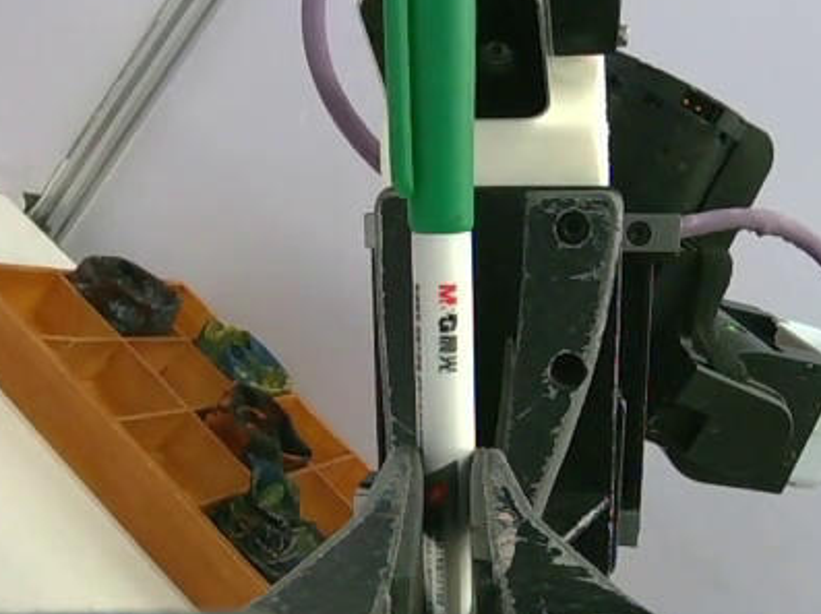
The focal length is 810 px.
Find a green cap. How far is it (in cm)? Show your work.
Pixel: (429, 3)
Edge pixels: (387, 97), (474, 97)
Span in pixels = 474 - 387 = 87 px
Actual span ≈ 1.3 cm
Distance = focal length × actual span / span in pixels = 810 × 1.3 / 87 = 12.1 cm
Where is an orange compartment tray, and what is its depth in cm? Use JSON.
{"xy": [143, 395], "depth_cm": 62.9}
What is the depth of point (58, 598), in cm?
46.1
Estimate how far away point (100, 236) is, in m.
0.88
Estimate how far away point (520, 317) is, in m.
0.18
